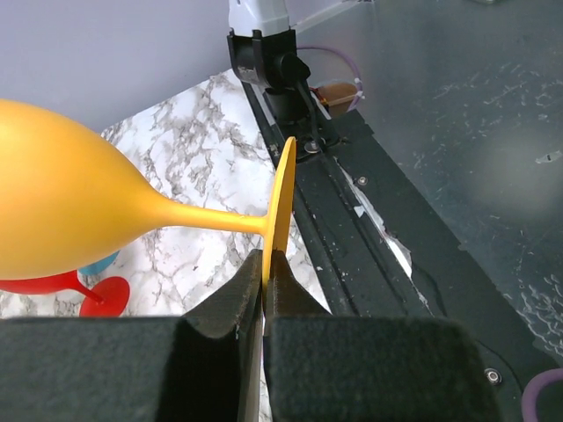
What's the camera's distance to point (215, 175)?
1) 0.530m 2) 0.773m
1) 0.530m
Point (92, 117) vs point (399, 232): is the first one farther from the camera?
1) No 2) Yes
2) Yes
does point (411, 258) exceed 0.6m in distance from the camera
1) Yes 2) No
2) No
